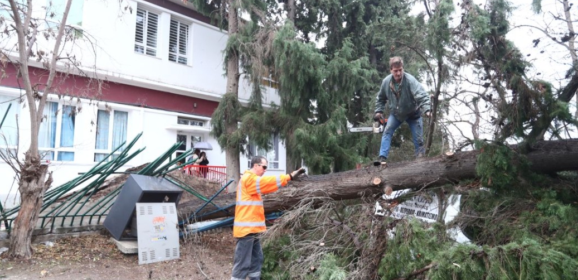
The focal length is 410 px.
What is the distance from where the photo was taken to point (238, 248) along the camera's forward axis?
177 inches

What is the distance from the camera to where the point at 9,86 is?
30.0 feet

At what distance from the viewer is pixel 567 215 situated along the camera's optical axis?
139 inches

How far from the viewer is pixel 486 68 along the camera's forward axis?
4.64 m

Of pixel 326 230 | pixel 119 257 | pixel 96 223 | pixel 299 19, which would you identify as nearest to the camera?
pixel 326 230

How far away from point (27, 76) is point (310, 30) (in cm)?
887

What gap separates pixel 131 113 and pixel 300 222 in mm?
8187

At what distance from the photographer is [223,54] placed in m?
10.6

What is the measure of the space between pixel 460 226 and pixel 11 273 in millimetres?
4969

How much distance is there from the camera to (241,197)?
4660 mm

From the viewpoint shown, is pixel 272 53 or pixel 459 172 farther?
pixel 272 53

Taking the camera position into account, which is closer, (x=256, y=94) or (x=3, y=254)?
(x=3, y=254)

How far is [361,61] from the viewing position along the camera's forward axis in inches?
404

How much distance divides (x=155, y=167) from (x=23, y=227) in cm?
181

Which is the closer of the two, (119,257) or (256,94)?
(119,257)

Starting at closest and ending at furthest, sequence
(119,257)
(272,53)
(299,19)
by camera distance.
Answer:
1. (119,257)
2. (272,53)
3. (299,19)

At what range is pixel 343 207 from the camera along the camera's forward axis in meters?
5.43

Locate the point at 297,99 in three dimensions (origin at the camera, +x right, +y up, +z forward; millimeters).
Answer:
(199, 921, 9162)

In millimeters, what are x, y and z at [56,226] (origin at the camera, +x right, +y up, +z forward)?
(-3425, -1269, 6001)

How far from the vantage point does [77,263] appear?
513cm

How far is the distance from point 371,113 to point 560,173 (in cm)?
590

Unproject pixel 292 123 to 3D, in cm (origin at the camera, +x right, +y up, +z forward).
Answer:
(9, 38, 933)

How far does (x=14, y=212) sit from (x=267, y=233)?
3.54 metres
